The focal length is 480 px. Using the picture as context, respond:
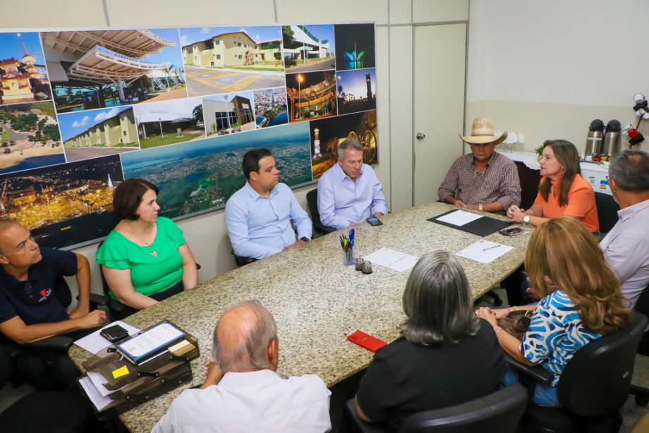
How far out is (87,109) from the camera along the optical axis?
2.88 meters

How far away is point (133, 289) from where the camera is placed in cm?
279

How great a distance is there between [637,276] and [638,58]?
111 inches

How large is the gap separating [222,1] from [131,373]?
2.66 metres

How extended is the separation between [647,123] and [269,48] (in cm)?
335

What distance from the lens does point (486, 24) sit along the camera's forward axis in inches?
205

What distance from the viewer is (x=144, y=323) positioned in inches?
85.7

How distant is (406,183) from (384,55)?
1.32m

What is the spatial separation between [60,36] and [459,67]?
12.6ft

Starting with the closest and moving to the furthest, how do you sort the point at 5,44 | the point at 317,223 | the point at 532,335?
1. the point at 532,335
2. the point at 5,44
3. the point at 317,223

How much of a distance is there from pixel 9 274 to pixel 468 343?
222 cm

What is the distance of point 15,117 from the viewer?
2611mm

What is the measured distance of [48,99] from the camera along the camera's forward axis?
272 centimetres

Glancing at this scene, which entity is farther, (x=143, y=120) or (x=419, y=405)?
(x=143, y=120)

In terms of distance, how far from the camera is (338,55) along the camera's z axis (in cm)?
414

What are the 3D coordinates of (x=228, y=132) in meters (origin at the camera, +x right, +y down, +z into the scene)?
(-0.70, -0.61, 3.54)

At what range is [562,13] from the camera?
4625mm

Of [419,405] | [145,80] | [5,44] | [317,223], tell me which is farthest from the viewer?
[317,223]

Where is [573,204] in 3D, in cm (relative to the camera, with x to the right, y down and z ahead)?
(163, -8, 316)

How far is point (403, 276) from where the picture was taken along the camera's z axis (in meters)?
2.51

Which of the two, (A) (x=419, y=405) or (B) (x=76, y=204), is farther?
(B) (x=76, y=204)

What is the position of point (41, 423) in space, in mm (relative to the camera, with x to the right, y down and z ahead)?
(-1169, 857, 2002)

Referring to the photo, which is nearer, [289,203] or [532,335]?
[532,335]
